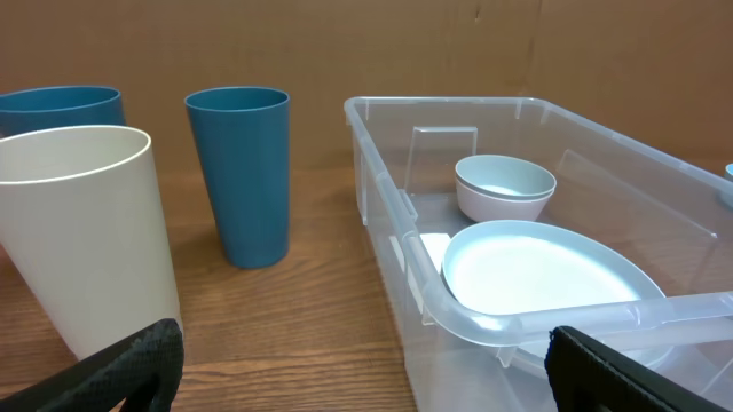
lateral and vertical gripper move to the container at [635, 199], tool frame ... Right 10 inches and down 3 inches
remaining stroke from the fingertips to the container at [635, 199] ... 10 inches
